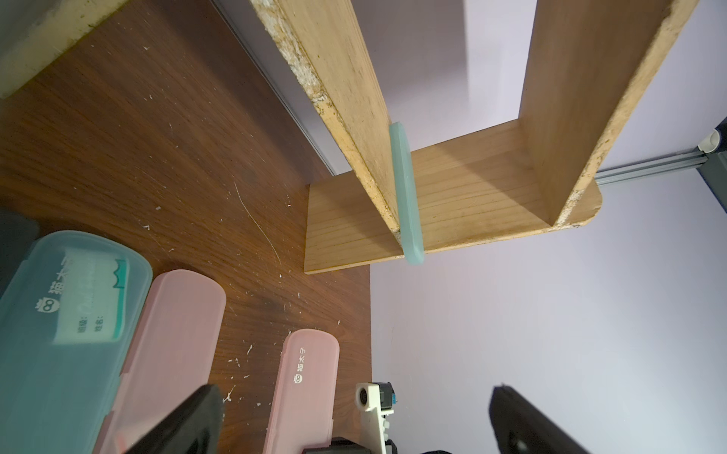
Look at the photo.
If you measured straight from pixel (x=153, y=209) to pixel (x=397, y=215) with a ruler, what would you get?
Answer: about 28.1 cm
Give me the depth of pixel (x=611, y=324).
Answer: about 63.1 cm
What depth would a depth sensor at the camera report for pixel (x=153, y=209)?
Answer: about 26.8 cm
What's farther from the viewpoint: pixel (x=345, y=188) or pixel (x=397, y=215)?
Answer: pixel (x=345, y=188)
